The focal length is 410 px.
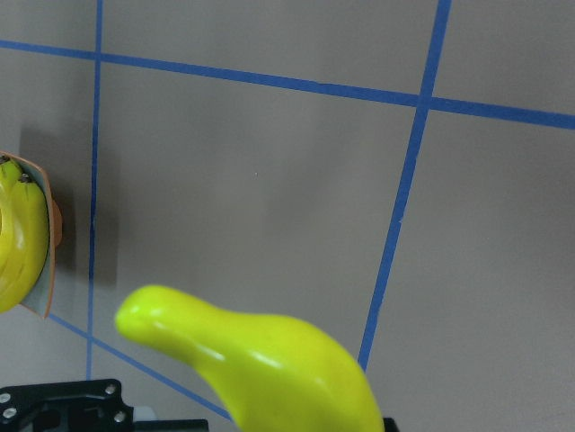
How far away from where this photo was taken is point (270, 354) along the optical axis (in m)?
0.116

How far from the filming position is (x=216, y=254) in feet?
1.568

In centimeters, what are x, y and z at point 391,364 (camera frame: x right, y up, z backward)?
(10.0, -14.5, -39.9)

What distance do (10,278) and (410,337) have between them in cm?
49.9

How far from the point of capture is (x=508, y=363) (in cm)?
34.9

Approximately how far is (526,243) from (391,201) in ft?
0.366

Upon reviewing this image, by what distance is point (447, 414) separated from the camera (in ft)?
1.251

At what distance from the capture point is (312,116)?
395 millimetres

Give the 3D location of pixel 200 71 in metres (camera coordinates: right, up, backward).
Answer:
(-0.094, 0.154, -0.446)

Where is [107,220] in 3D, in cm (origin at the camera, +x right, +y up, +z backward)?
(-24.3, -0.7, -55.8)

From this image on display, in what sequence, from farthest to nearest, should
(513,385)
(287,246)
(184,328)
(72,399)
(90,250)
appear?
1. (90,250)
2. (287,246)
3. (513,385)
4. (72,399)
5. (184,328)

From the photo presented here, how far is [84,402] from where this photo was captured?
0.218 m

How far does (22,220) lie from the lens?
524 mm

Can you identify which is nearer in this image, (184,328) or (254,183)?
(184,328)

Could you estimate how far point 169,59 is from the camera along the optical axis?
46.3cm

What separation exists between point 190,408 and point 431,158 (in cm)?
43.6

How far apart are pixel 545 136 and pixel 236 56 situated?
289 mm

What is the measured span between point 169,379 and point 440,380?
13.90 inches

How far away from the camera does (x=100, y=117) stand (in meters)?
0.531

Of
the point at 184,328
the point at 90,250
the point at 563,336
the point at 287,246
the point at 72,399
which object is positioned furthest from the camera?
the point at 90,250

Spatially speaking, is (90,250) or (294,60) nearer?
(294,60)

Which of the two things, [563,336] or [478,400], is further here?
[478,400]

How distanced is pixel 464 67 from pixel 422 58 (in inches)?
1.34
